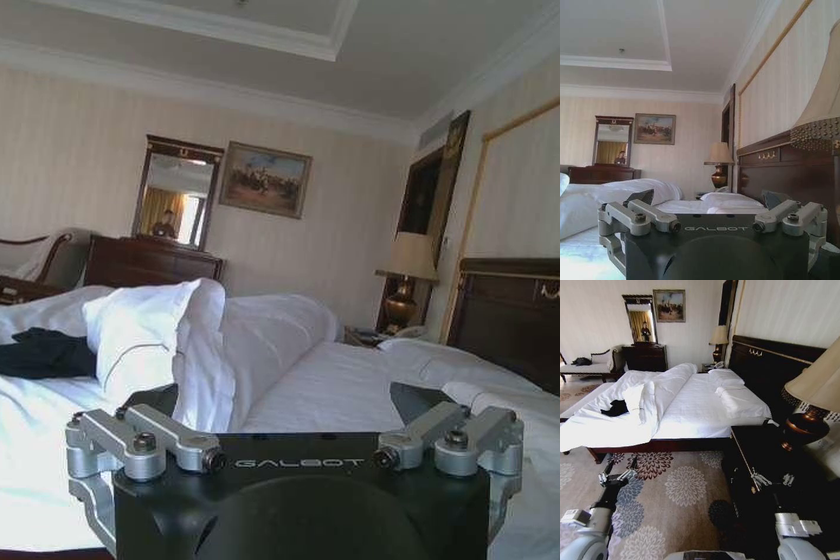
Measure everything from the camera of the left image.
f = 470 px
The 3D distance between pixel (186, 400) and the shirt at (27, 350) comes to 0.40 metres.
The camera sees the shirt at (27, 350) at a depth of 0.97 metres.
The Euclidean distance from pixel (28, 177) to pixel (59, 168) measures 0.31 metres.
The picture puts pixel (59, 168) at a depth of 4.35 metres.
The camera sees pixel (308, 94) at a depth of 4.26 metres.
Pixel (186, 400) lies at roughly 0.83 metres from the camera.
